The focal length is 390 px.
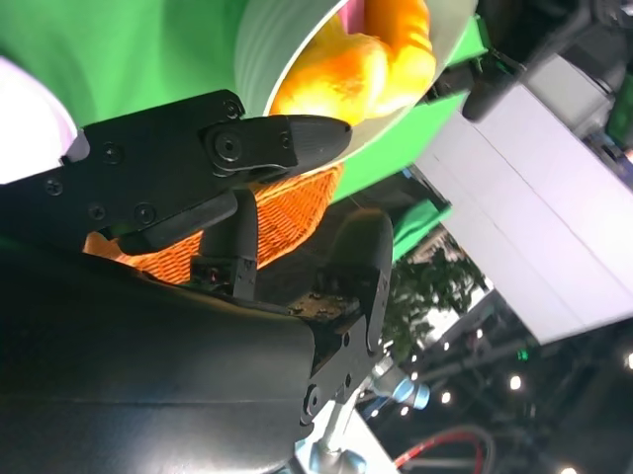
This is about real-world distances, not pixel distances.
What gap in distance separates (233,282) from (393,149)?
649 mm

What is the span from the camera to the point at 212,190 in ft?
0.256

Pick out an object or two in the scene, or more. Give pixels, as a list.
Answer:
- bread [361, 59]

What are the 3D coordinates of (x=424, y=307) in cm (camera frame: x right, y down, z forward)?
(105.1, 73.5, 394.5)

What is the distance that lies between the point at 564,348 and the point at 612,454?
1503 millimetres

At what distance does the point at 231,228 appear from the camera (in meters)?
0.133

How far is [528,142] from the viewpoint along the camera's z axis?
2.184 meters

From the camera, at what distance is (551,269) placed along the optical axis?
226.6 cm

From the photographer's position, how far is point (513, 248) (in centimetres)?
239.0

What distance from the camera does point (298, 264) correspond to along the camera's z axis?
100.8 cm

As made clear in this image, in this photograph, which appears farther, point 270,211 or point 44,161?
point 270,211

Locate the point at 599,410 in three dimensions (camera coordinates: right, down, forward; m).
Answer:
(2.495, 1.570, 3.416)

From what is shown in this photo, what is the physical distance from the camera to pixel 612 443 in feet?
10.080

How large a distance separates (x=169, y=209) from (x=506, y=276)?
2706 millimetres

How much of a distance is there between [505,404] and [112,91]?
16.815 ft

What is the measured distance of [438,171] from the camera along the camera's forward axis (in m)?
2.600

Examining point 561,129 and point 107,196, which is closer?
point 107,196
